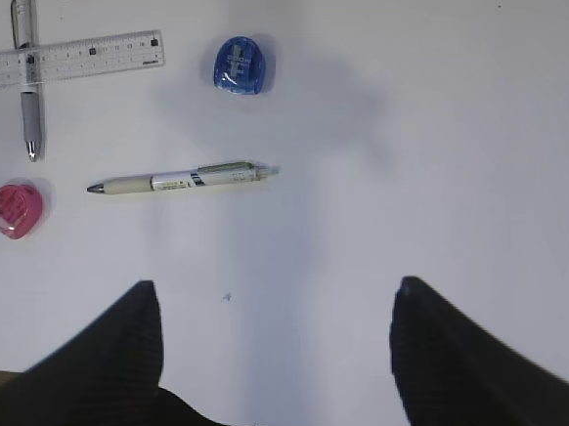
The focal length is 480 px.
**distance from camera to the point at (327, 252)?**
~14.3 inches.

**what is distance of the point at (246, 416) to the camera**
~14.8 inches.

**Tell me the distance from the viewpoint to the point at (506, 129).**
~13.6 inches.

**Depth of the point at (336, 9) from the viewer?**
~14.1 inches.

**Estimate the real-world distance between the point at (330, 230) and the point at (374, 133).**
~3.1 inches.

**Along the viewing direction, how far away is the point at (374, 133)?**
~14.0 inches.

**Give me the depth of the point at (330, 230).**
~14.3 inches.

